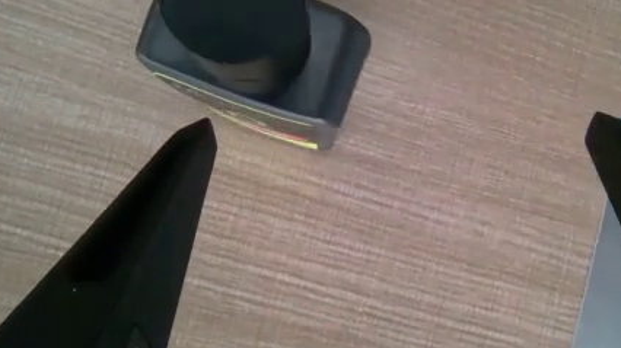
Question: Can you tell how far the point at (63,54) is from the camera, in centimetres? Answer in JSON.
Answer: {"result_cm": 23.5}

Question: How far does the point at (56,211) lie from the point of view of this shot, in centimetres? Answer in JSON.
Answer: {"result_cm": 23.2}

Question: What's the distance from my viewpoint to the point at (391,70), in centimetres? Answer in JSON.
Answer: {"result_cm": 23.6}

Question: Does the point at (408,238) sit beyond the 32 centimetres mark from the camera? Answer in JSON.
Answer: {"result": false}

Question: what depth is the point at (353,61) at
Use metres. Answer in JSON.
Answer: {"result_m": 0.143}

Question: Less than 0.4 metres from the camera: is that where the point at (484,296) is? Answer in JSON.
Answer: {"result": true}

